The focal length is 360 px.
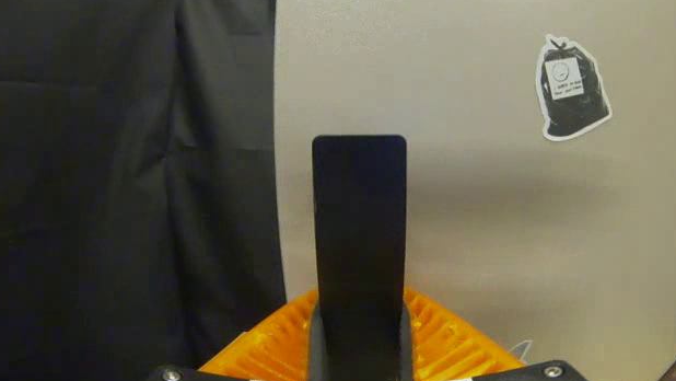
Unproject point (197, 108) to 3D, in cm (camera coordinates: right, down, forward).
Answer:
(-42.6, -26.5, 99.1)

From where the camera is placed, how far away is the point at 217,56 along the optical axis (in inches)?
38.95

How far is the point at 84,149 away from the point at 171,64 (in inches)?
16.87

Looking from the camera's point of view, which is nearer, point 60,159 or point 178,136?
point 60,159

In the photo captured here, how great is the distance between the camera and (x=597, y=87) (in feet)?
0.48

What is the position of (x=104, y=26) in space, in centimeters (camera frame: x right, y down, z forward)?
(-69.5, -49.7, 76.7)

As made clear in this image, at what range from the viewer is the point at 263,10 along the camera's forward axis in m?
1.00

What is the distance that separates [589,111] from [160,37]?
1.19 m

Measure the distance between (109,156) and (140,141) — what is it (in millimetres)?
111

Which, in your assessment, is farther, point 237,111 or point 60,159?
point 237,111

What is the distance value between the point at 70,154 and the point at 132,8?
1.813 feet

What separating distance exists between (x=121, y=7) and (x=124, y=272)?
0.88 m

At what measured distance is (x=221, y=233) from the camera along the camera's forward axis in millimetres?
978

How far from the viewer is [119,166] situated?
87.3 centimetres

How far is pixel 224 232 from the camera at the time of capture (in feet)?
3.21

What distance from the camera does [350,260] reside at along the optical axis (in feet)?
0.43

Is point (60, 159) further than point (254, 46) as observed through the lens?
No

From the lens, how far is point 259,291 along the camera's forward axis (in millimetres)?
980

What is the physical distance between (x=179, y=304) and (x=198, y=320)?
0.08 metres

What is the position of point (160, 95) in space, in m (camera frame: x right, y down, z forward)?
(-0.550, -0.307, 0.964)

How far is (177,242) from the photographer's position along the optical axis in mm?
982
